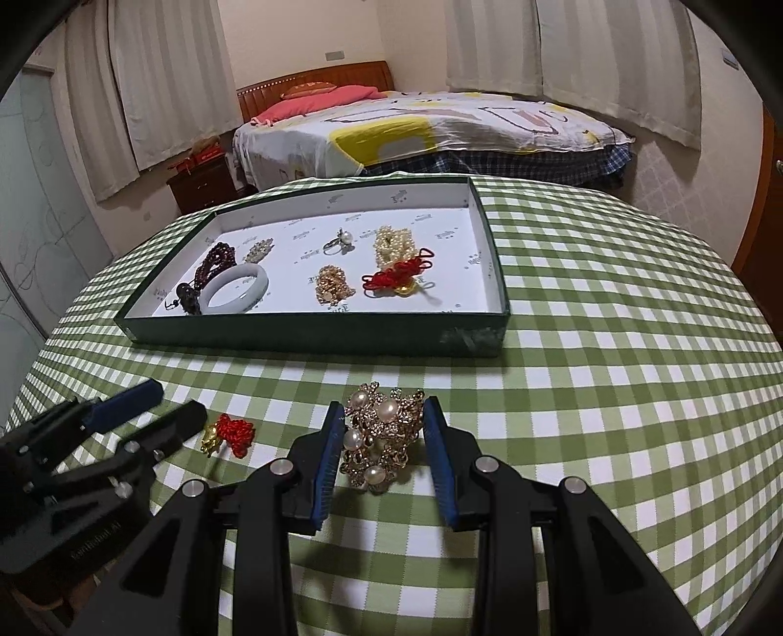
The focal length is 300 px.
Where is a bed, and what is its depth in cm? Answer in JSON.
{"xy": [416, 127], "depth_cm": 49.5}
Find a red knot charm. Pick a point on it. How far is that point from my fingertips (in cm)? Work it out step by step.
Where the fingertips would meet: at (384, 418), depth ≈ 12.9 cm
Red knot charm: at (399, 279), depth ≈ 20.8 cm
Forward = object depth - fingertip depth = 20.8 - 12.9 = 7.9 cm
Right of the fingertips ≈ 1.1 cm
Down from the fingertips ≈ -7.6 cm
Straight-line distance = √(forward² + right² + down²) = √(7.9² + 1.1² + (-7.6)²) = 11.0 cm
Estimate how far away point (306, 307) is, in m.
0.217
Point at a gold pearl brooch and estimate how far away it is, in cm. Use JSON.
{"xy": [382, 435], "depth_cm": 11.4}
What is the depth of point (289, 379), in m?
0.175
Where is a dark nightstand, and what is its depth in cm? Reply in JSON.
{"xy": [201, 183], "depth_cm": 165.5}
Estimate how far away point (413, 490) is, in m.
0.122
